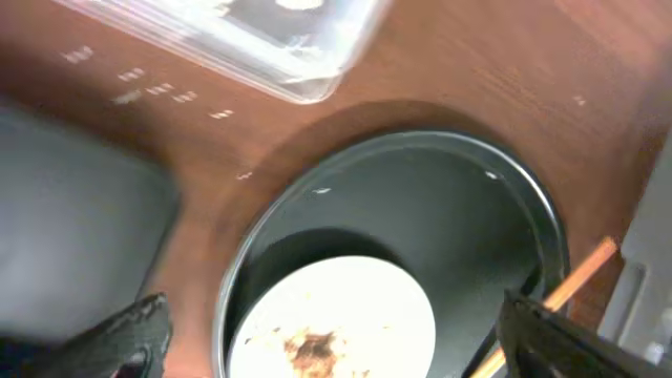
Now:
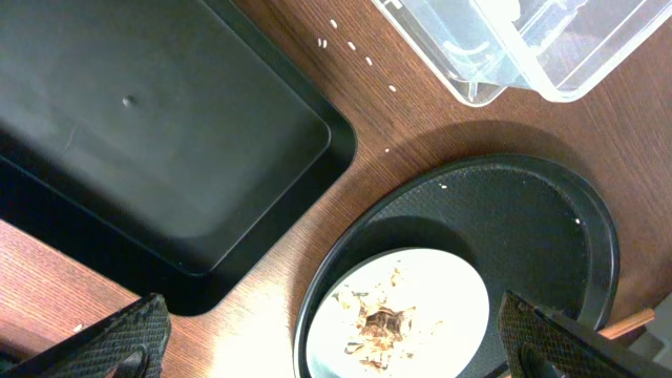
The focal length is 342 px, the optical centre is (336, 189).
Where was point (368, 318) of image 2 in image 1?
[298, 350]
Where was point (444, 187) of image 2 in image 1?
[323, 191]
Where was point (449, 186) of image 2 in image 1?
[329, 188]
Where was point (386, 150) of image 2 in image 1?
[243, 177]
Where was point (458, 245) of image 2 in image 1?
[365, 243]
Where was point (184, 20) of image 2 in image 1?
out of view
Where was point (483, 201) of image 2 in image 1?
[374, 190]
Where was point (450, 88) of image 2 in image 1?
[284, 93]
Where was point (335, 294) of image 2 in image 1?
[247, 340]
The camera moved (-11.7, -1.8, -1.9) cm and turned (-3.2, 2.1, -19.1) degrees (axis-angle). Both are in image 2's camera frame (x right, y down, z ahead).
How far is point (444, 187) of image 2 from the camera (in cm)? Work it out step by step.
In image 1: (323, 191)
Lens distortion: small
Without the rotation = (323, 191) rotated by (3.2, -2.1, 19.1) degrees = (314, 166)
Parallax in x = 314 - 444 = -130 px
Pixels from centre = 314 - 336 = -22 px
Depth = (focal length * move right - pixels from centre * move ahead) / parallax = (342 * (-11.7) - (-22) * (-1.9)) / (-130) = (-4001.4 - 41.8) / (-130) = -4043.2 / (-130) = 31.1 cm
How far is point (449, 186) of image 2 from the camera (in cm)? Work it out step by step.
In image 1: (329, 188)
Lens distortion: small
Without the rotation = (329, 188) rotated by (3.2, -2.1, 19.1) degrees = (321, 165)
Parallax in x = 321 - 449 = -128 px
Pixels from centre = 321 - 336 = -15 px
Depth = (focal length * move right - pixels from centre * move ahead) / parallax = (342 * (-11.7) - (-15) * (-1.9)) / (-128) = (-4001.4 - 28.5) / (-128) = -4029.9 / (-128) = 31.5 cm
